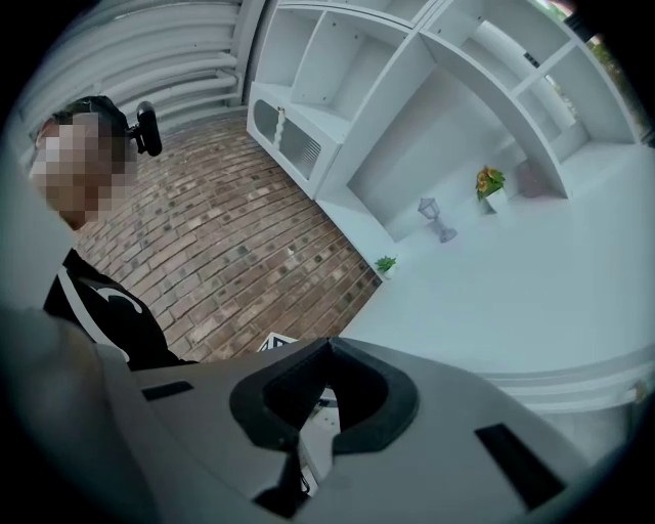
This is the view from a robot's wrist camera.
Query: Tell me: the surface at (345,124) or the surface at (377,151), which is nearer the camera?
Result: The surface at (345,124).
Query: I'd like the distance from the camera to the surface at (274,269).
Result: Approx. 25 in.
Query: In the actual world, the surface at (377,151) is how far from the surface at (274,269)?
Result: Approx. 29 in.
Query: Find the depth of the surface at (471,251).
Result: Approx. 14 in.
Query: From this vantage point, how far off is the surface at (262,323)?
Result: Approx. 22 in.
